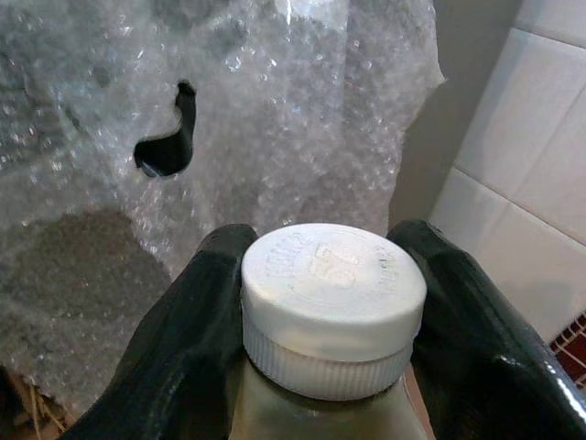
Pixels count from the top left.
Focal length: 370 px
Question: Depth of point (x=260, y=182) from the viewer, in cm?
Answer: 18.2 cm or so.

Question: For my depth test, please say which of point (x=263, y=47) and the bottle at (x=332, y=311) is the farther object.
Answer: Point (x=263, y=47), I'd say.

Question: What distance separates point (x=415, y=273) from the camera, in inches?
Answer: 2.9 in or so.

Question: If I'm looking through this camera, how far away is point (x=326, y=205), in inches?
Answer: Looks like 8.6 in.

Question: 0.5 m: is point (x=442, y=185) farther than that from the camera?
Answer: Yes

